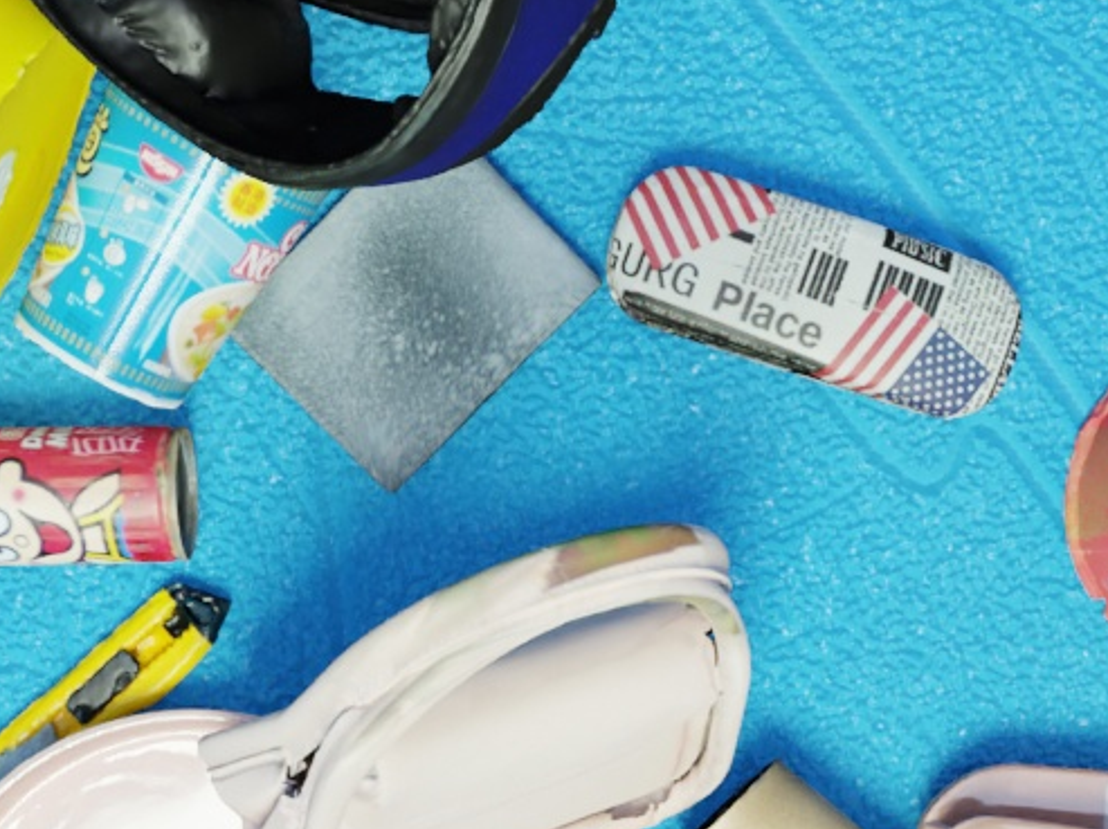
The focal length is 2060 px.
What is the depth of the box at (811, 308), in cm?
79.8
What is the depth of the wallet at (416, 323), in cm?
80.8
